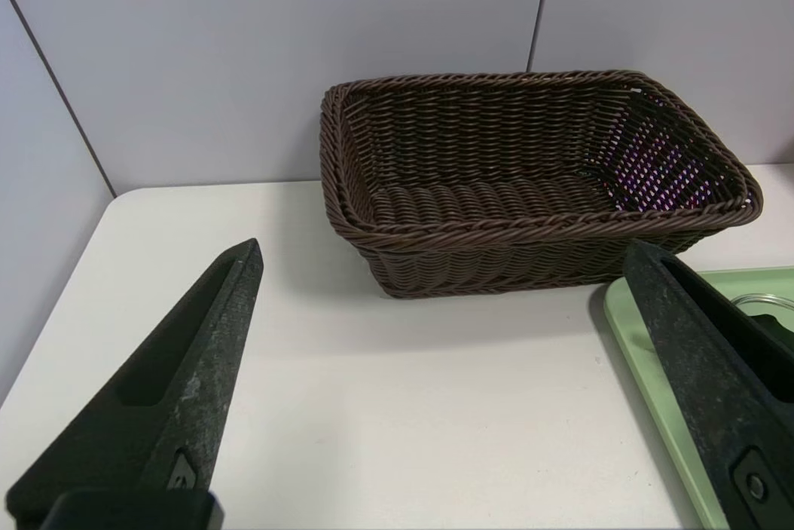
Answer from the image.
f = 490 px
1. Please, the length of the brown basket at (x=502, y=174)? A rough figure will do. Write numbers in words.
Thirty centimetres.
